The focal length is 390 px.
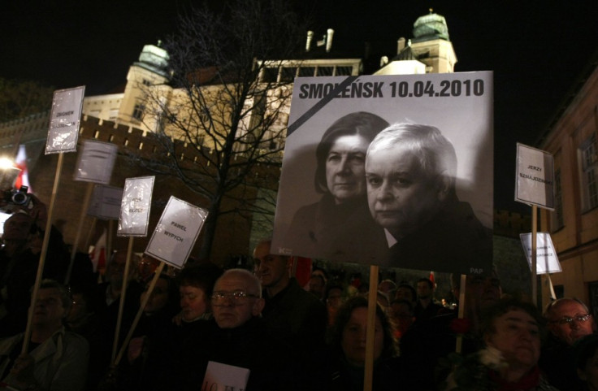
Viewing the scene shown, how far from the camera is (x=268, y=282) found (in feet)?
11.5

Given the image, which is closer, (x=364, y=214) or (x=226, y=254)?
(x=364, y=214)

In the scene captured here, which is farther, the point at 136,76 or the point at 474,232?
the point at 136,76

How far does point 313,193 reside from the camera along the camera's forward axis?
259 cm

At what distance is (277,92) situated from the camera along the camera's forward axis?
709 inches

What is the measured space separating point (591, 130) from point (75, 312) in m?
15.2

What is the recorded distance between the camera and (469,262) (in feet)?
7.27

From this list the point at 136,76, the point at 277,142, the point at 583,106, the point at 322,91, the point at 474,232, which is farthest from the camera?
the point at 136,76

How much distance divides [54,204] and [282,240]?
2.14m

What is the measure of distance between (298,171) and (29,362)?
2.23 m

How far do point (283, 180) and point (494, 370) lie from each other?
5.28 ft

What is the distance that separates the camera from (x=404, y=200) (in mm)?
2387

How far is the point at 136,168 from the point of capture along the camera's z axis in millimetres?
23344

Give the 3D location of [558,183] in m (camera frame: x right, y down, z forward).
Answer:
(10.47, -0.49, 15.84)

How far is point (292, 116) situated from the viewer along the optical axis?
279 centimetres

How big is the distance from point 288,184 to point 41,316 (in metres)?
2.15

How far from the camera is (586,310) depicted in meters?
3.48

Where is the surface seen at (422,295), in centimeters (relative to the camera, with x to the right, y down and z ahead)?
(186, 151, 593)

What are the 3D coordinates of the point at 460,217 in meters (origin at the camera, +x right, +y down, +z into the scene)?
(0.94, 0.13, 2.28)

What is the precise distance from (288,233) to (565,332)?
2.68m

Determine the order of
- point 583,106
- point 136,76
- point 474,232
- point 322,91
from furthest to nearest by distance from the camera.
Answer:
point 136,76 > point 583,106 > point 322,91 > point 474,232

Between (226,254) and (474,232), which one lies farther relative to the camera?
(226,254)

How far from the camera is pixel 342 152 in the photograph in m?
2.60
